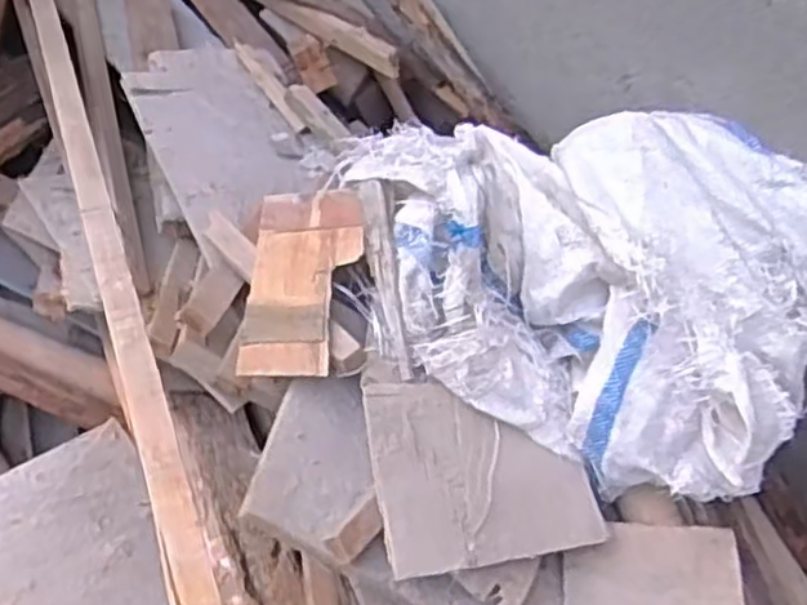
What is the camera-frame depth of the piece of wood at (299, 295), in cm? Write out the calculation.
Edge pixels: (319, 191), (286, 377)
Real span across the view ≈ 18.8 cm
Apparent span = √((319 − 286)² + (377 − 191)²) = 189 px
Focal length ≈ 860 px
Distance from the camera = focal length × real span ÷ apparent span = 860 × 18.8 ÷ 189 = 85.5 cm
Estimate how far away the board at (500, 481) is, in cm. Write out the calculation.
Edge pixels: (374, 484), (590, 484)
Real span across the view ≈ 21.2 cm
Apparent span = 590 − 374 = 216 px
Distance from the camera = focal length × real span ÷ apparent span = 860 × 21.2 ÷ 216 = 84.4 cm
